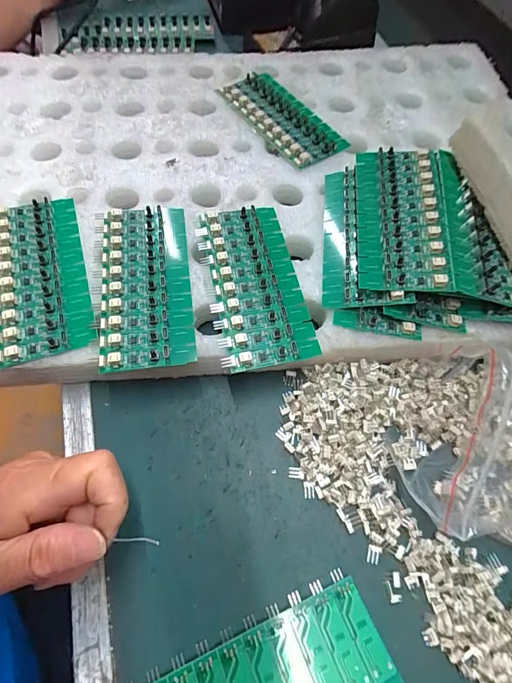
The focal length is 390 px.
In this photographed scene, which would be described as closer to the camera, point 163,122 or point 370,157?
point 370,157

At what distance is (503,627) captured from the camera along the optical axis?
216mm

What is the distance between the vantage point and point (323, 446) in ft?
0.859

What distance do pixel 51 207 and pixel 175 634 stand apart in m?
0.308

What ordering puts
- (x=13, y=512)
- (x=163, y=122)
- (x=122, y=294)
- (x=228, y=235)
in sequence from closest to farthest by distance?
1. (x=13, y=512)
2. (x=122, y=294)
3. (x=228, y=235)
4. (x=163, y=122)

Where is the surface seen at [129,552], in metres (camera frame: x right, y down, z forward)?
(-0.076, 0.128, 0.235)

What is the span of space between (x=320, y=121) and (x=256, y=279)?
0.204 meters

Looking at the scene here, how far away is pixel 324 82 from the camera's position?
0.414 metres

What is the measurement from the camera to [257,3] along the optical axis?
0.440 meters

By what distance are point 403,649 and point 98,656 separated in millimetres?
169

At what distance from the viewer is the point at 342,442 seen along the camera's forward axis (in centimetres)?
26.1

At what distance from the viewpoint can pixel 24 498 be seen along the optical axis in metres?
0.177

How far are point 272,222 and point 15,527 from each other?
261mm

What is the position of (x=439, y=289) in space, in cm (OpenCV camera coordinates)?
(12.3, -3.5, 26.0)

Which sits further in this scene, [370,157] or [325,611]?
[370,157]

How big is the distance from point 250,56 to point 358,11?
143 mm

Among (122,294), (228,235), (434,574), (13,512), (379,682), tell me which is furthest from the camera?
(228,235)

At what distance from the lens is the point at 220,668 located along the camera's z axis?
20.5cm

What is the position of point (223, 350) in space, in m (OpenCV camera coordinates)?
(-0.022, 0.006, 0.261)

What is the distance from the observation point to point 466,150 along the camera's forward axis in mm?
298

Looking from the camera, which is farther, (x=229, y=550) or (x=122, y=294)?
(x=122, y=294)

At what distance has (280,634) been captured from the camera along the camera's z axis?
21.3 cm

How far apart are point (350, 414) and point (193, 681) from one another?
17.3 cm
